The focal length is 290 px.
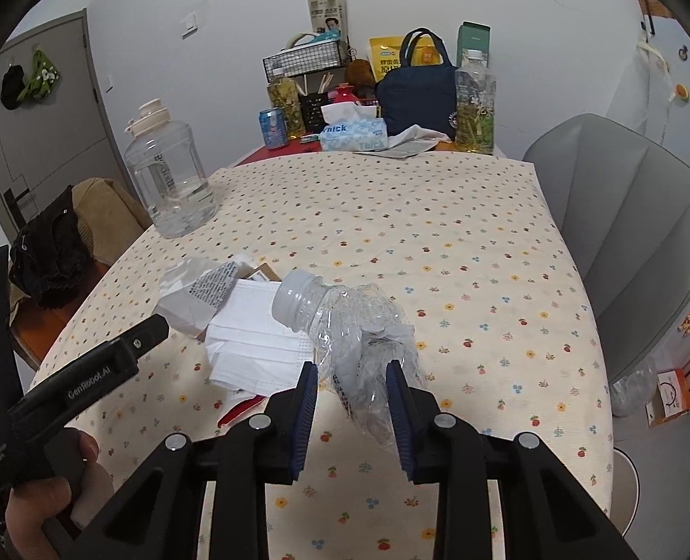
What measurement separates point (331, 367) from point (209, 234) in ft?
1.15

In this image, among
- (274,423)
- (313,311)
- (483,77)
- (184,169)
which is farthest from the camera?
(483,77)

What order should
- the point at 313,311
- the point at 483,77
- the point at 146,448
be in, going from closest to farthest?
the point at 313,311 < the point at 146,448 < the point at 483,77

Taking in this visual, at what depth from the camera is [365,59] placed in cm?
74.1

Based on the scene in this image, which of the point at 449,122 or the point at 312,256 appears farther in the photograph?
the point at 449,122

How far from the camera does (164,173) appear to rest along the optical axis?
347 mm

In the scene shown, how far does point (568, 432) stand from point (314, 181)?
0.48 m

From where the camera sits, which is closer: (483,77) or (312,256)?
(312,256)

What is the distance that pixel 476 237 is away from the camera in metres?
0.30

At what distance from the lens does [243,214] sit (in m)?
0.42

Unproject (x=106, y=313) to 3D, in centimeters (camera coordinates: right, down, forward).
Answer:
(-33.6, 4.2, 29.4)

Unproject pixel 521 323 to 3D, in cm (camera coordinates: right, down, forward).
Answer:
(14.8, 3.5, 20.5)

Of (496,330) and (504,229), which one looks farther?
(504,229)

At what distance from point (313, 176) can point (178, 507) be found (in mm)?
505

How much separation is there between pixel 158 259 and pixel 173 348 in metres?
0.20

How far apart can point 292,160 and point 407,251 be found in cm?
39.6

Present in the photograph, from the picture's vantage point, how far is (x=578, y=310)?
201 mm

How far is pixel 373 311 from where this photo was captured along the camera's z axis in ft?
0.45

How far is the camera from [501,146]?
0.83 metres

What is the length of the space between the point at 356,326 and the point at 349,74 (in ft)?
3.01

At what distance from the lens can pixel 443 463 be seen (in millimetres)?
61

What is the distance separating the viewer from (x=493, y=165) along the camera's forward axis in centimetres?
44.7

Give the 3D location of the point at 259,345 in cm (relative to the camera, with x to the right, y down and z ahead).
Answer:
(-6.5, 5.0, 20.6)
